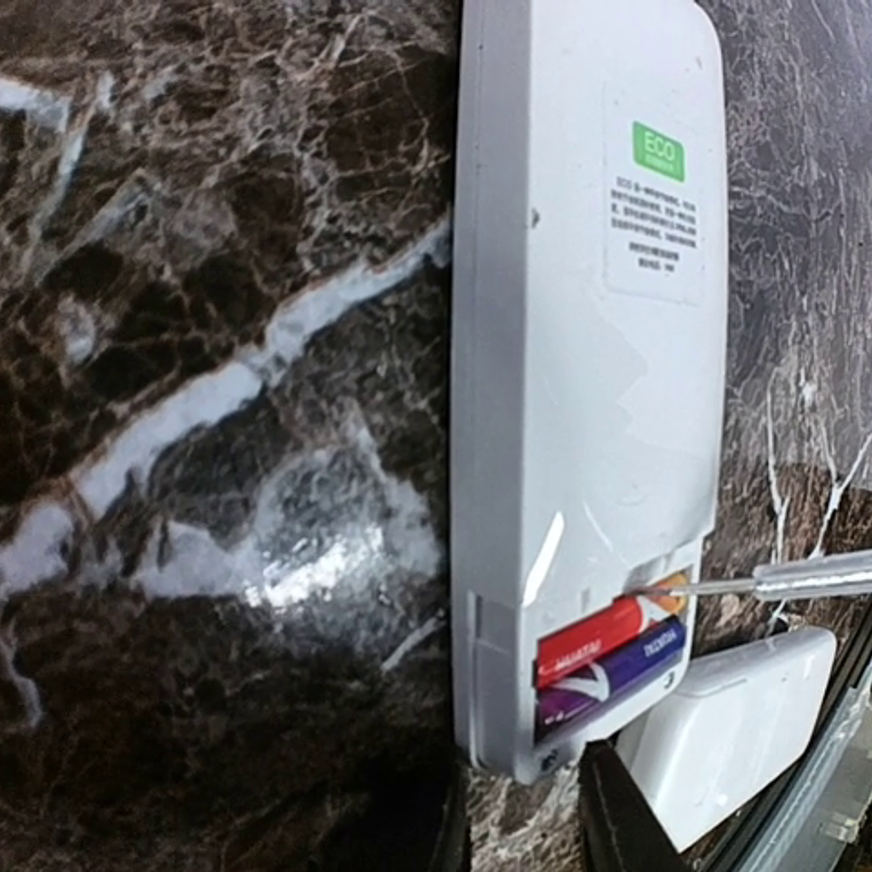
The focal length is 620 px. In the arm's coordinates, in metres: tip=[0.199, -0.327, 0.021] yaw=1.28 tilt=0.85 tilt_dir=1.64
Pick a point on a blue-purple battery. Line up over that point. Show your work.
Blue-purple battery: at (576, 694)
Going straight down, the gripper lands at: (485, 745)
Error right in the image ≈ 0.007 m
Error up in the image ≈ 0.014 m
Image right, in the arm's axes = (cos(yaw), sin(yaw)) = (cos(1.28), sin(1.28)) = (0.287, 0.958)
Image up, in the arm's axes = (-sin(yaw), cos(yaw)) = (-0.958, 0.287)
Move = error right × image right + error up × image up = 0.007 × (0.287, 0.958) + 0.014 × (-0.958, 0.287) = (-0.011, 0.011) m
New position = tip + move = (0.199, -0.327) + (-0.011, 0.011) = (0.188, -0.316) m
Distance to move = √((-0.011)² + 0.011²) = 0.016 m
Lined up before the move (within 0.02 m)? 0.016 < 0.02, so yes
